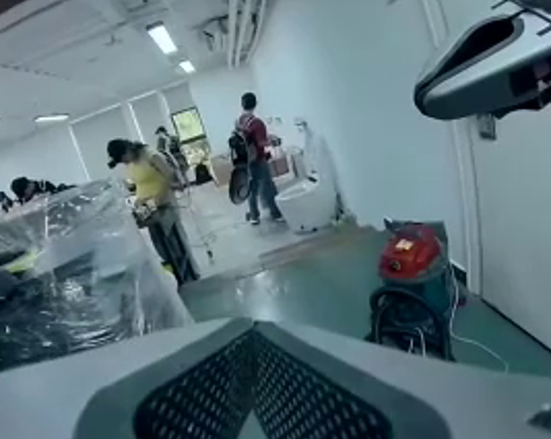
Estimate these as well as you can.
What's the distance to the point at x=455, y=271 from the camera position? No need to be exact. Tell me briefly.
Estimated at 5 feet.
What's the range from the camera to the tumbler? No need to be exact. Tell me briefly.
I can't answer that: there isn't a tumbler in the photo.
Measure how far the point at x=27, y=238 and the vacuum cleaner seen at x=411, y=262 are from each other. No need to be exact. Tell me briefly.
4 feet
